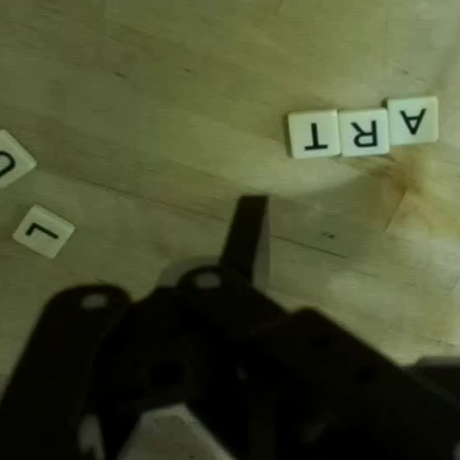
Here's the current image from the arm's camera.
**Tell me how far into the scene the partly hidden letter block seen at (42, 232) sits, measured from the camera. (in m)**
0.258

**Estimate the partly hidden letter block seen at (42, 232)'s real width, not how big it looks in the image. (in m)**
0.018

